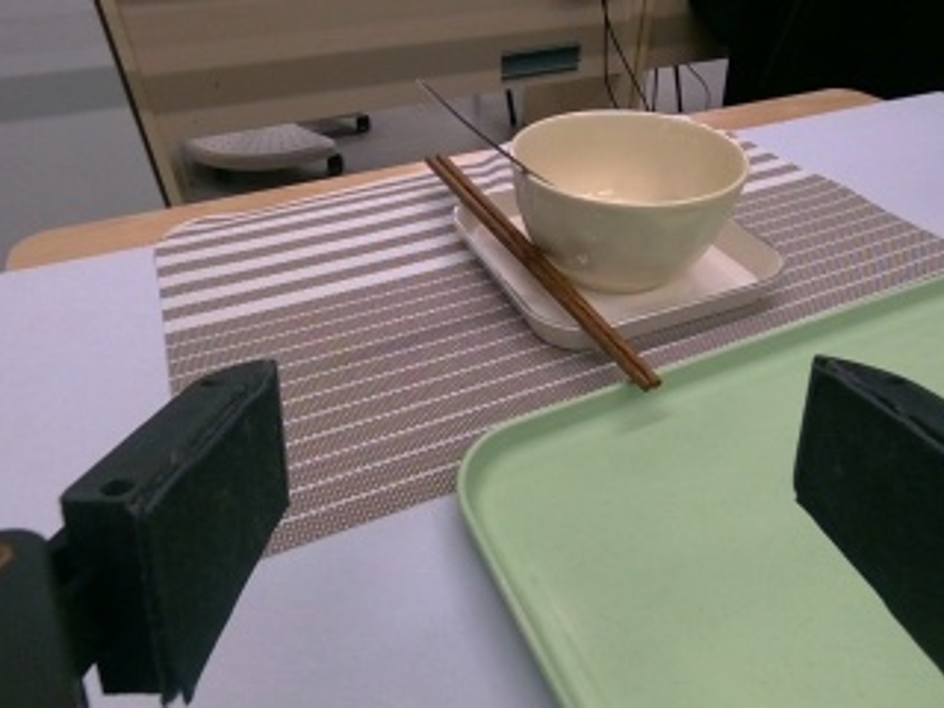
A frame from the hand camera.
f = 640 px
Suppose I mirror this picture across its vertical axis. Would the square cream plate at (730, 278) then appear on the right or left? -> left
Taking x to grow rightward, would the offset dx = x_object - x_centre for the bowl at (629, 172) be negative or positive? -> positive
